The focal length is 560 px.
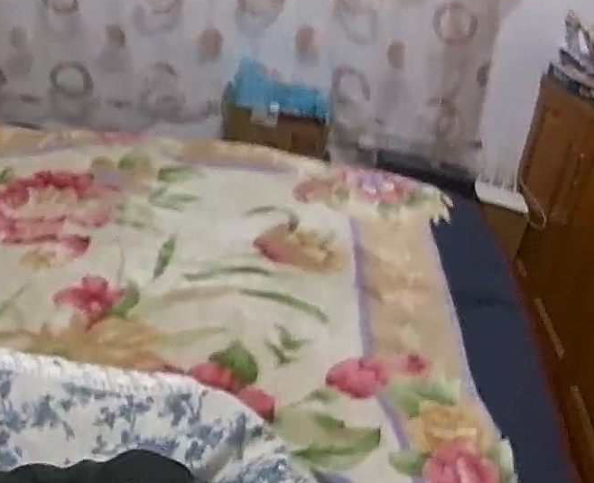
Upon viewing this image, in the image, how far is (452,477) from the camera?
582 millimetres

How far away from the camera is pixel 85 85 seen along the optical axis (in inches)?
70.58

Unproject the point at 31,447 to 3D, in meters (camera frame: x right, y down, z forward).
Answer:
(-0.269, 0.207, 0.493)

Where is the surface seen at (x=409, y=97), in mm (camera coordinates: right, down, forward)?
(388, -484, 1790)

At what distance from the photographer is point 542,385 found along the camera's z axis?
30.29 inches

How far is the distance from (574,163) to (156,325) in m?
1.396

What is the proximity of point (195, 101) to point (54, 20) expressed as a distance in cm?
55.5

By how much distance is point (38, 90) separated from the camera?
179.0 cm

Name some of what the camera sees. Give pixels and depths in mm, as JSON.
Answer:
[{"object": "blue-and-white floral cloth", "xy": [4, 390], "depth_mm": 547}, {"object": "bed", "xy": [482, 346], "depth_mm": 807}]

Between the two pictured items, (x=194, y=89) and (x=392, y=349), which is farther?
(x=194, y=89)

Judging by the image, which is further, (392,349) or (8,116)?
(8,116)

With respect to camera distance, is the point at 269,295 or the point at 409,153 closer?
the point at 269,295

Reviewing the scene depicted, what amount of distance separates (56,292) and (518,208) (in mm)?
1585

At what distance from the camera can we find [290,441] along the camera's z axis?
0.580 meters

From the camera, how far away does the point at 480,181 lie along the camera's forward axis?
1.939 metres

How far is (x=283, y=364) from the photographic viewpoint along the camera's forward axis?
2.256ft

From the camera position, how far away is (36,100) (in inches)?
71.03

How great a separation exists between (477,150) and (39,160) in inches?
55.62
